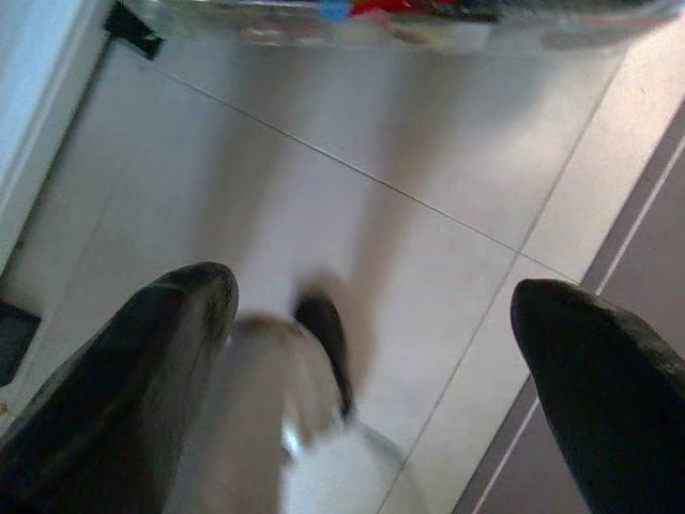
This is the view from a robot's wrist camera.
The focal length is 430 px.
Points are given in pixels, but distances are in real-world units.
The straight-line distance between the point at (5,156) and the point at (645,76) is 35 inches.
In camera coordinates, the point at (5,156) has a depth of 23 inches.
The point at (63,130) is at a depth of 25 inches.
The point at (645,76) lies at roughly 23 inches from the camera.
